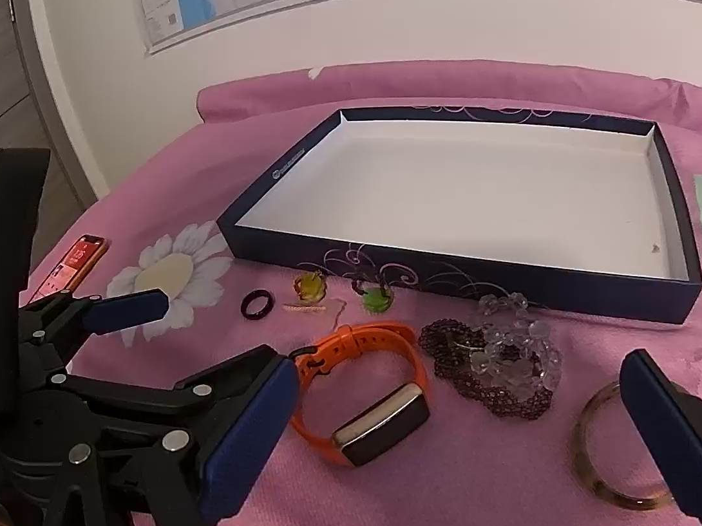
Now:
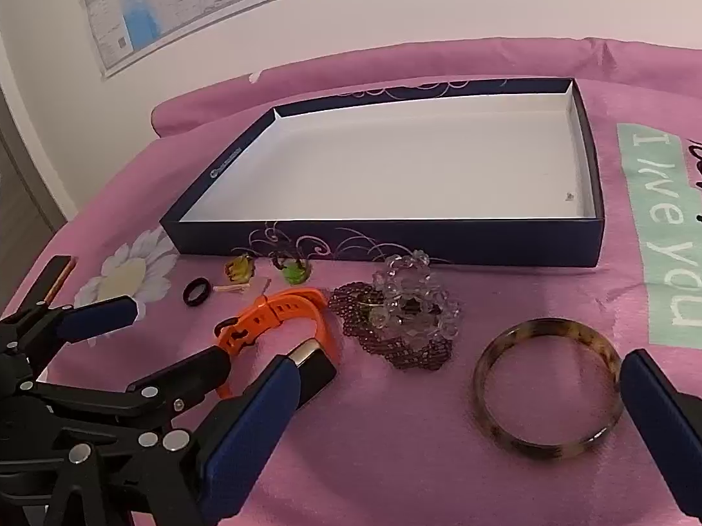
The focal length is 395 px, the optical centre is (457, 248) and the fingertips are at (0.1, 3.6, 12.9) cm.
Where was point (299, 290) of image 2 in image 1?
[389, 323]
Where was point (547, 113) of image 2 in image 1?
[624, 155]
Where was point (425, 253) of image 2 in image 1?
[524, 296]
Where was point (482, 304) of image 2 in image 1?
[578, 355]
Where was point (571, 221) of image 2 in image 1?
[669, 282]
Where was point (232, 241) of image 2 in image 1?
[301, 255]
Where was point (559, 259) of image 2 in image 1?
[650, 315]
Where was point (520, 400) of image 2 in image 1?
[617, 454]
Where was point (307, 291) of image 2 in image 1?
[399, 326]
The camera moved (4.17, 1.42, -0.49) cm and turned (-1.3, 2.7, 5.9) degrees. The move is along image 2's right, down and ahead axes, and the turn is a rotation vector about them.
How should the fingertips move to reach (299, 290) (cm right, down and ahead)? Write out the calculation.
Match in image 1: (389, 323)
Lens distortion: too large to triangulate
Depth by eye ~ 18.6 cm
Right of the camera ~ -7.9 cm
Down from the camera ~ 2.1 cm
From the fingertips = (right, down, depth) - fingertips = (-7.9, 2.1, 18.6) - (0.1, 3.6, 12.9) = (-8.0, -1.5, 5.7) cm
Between the fingers? no
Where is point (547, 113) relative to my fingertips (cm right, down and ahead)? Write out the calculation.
Match in image 1: (624, 155)
Lens distortion: too large to triangulate
Depth by eye ~ 31.3 cm
Right of the camera ~ 7.5 cm
Down from the camera ~ -11.3 cm
From the fingertips = (right, down, depth) - fingertips = (7.5, -11.3, 31.3) - (0.1, 3.6, 12.9) = (7.4, -14.9, 18.4) cm
Between the fingers? no
